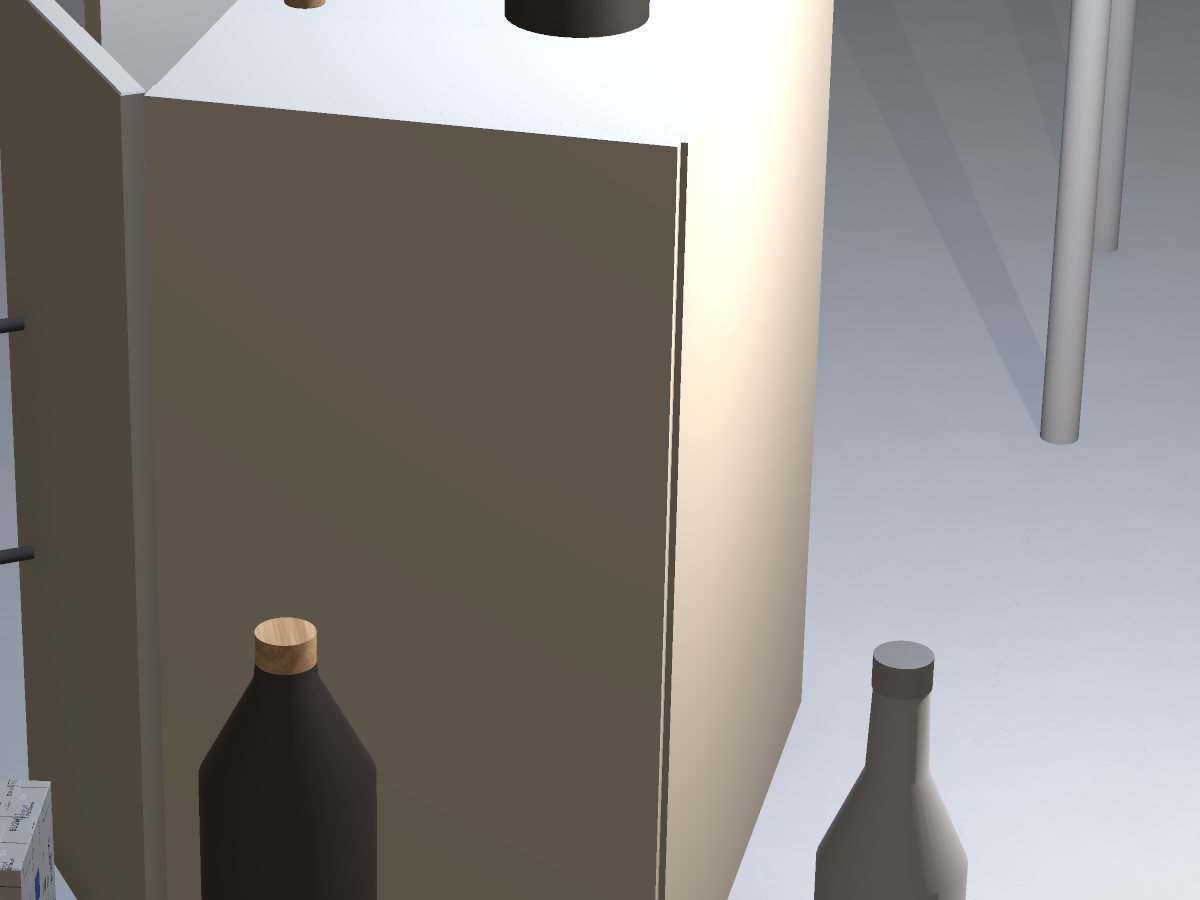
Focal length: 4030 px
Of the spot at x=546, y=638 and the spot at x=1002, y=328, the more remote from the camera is the spot at x=1002, y=328.
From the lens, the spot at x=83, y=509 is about 2.17 m away.
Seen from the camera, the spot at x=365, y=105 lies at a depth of 1.98 m.
